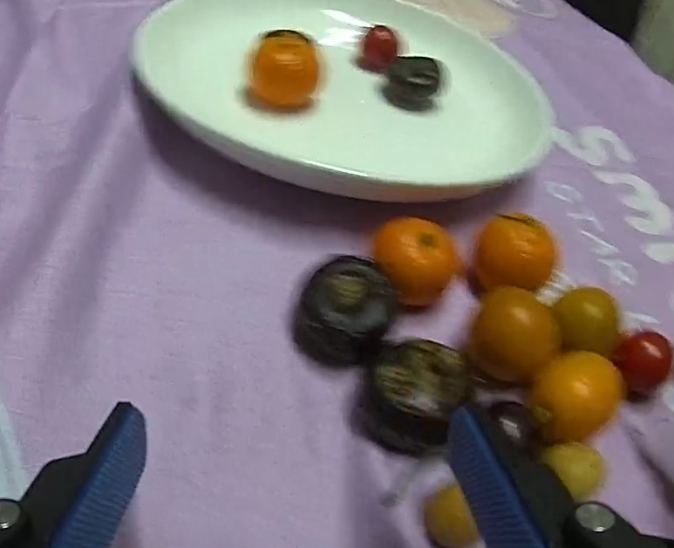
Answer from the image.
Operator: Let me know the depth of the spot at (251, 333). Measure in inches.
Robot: 7.7 in.
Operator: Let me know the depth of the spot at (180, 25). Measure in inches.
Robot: 12.2 in.
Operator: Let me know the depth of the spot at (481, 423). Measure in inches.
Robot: 4.1 in.
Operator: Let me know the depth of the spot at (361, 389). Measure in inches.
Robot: 6.9 in.
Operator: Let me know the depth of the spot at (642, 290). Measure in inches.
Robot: 10.3 in.
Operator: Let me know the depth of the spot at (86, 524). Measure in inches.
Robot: 2.9 in.
